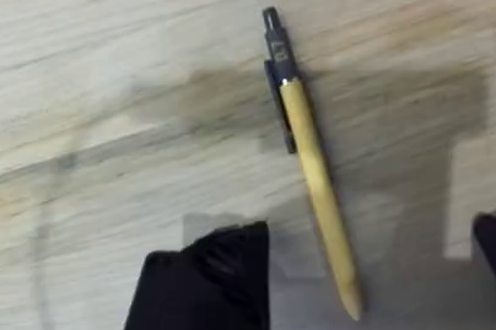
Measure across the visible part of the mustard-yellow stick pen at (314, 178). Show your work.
Real size ~ 14.8 cm
Edges: (265, 9), (355, 319)
Size in pixels = sqrt((355 - 265)**2 + (319 - 9)**2) = 323 px
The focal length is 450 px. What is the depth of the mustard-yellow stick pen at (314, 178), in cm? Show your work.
Depth = focal length * real size / size in pixels = 450 * 14.8 / 323 = 20.6 cm
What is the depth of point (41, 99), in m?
0.214
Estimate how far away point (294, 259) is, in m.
0.214
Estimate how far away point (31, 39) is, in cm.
21.2
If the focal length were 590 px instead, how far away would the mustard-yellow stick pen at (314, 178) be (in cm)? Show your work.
Depth = focal length * real size / size in pixels = 590 * 14.8 / 323 = 27.0 cm
